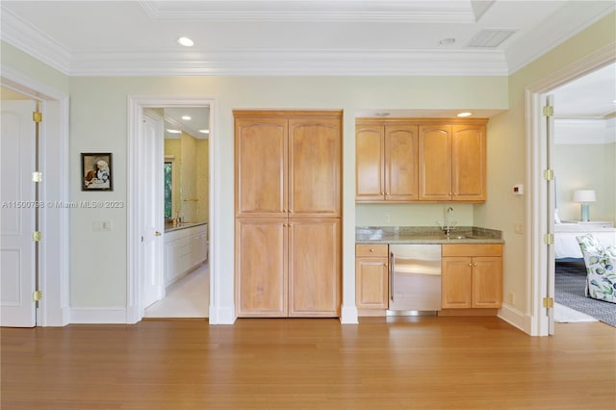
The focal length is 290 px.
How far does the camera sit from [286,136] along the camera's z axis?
3.34m

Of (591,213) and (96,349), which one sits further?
(591,213)

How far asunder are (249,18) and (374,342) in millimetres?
3169

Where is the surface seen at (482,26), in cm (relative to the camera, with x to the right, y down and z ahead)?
(159, -162, 267)

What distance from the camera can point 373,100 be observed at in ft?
10.7

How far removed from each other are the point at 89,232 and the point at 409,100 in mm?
3823

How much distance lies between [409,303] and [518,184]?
1.74 meters

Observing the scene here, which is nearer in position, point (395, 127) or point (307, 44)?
point (307, 44)

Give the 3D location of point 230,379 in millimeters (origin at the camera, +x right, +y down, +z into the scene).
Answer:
(-586, 1321, 2227)

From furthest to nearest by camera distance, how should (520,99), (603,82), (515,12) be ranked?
1. (603,82)
2. (520,99)
3. (515,12)

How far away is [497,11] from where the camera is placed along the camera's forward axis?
2.45m

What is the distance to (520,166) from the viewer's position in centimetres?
310

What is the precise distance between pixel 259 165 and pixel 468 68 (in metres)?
2.54

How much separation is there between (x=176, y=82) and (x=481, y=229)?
4.06m

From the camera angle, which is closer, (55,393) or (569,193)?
(55,393)

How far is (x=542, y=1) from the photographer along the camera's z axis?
2.35 meters

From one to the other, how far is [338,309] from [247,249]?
1229mm

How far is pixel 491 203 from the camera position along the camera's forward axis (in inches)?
142

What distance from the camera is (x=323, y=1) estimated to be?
2.42m

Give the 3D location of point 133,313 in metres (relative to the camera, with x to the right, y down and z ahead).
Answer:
(-1.93, 1.20, 3.25)

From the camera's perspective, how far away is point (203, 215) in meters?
6.78

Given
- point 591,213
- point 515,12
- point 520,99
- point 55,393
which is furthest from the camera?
point 591,213

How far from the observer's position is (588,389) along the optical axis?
2.13 m
